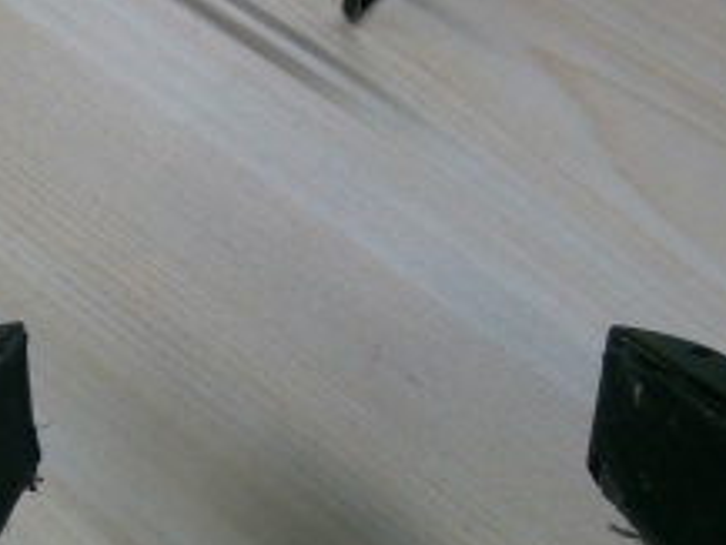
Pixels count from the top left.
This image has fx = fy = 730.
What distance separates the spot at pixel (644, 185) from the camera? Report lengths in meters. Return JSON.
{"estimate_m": 0.183}

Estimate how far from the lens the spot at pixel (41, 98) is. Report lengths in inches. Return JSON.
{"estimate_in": 6.7}

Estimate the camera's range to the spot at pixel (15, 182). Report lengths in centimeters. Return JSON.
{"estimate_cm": 16.1}

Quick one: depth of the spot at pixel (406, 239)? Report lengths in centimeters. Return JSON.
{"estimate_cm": 17.0}

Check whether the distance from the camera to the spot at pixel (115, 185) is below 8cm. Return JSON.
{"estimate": false}

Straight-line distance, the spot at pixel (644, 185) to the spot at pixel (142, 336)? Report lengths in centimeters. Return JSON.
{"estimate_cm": 12.1}

